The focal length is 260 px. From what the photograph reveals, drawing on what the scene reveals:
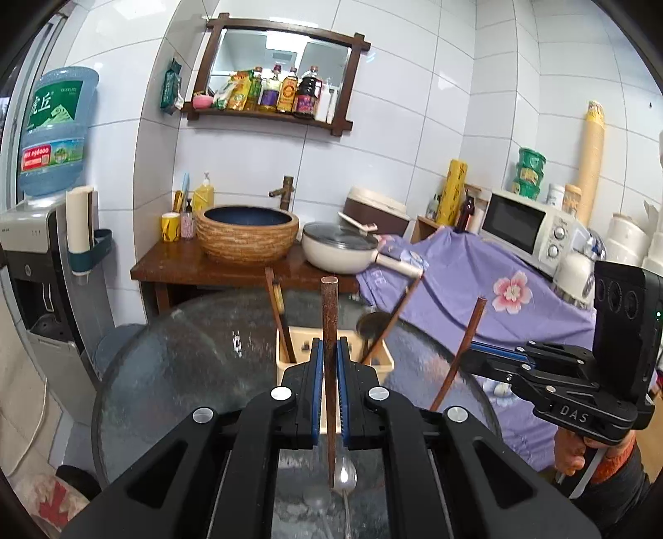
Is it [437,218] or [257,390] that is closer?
[257,390]

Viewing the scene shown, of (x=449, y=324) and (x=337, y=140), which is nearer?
(x=449, y=324)

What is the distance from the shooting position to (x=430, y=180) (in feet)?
4.20

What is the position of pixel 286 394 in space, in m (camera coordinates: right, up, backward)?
(-0.015, -0.039, -0.080)

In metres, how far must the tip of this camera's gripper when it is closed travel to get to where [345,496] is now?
0.28

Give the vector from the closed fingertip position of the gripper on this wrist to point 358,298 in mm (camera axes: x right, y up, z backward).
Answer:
(97, -34, -764)

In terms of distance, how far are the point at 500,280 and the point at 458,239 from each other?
0.31 metres

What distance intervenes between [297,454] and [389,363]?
19.1cm

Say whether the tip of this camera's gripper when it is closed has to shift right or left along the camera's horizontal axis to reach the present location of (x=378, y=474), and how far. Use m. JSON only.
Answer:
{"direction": "right", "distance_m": 0.070}

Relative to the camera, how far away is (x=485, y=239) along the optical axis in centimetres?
99.7

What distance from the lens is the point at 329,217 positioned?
1.24 m

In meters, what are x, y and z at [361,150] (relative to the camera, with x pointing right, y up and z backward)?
(0.148, 0.626, -1.119)

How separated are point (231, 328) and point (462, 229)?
1.05 meters

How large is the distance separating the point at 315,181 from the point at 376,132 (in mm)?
401

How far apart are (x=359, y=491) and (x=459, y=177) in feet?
4.32

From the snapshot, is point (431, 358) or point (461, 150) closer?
point (431, 358)

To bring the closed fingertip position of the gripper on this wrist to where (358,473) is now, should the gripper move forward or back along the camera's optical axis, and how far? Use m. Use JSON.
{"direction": "forward", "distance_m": 0.156}

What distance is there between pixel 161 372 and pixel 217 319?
0.674 feet

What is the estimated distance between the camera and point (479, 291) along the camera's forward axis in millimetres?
865

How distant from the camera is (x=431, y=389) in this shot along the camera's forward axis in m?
0.47

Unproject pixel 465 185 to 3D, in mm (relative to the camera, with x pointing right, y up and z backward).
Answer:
(692, 480, -1117)

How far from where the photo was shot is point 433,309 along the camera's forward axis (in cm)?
84.3

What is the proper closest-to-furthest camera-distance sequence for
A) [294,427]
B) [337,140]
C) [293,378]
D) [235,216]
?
[294,427] < [293,378] < [235,216] < [337,140]

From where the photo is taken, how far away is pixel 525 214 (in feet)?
2.57

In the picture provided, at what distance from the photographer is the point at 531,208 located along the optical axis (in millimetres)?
748

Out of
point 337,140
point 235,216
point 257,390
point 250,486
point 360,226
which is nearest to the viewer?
point 250,486

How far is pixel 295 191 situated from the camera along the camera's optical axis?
113.7cm
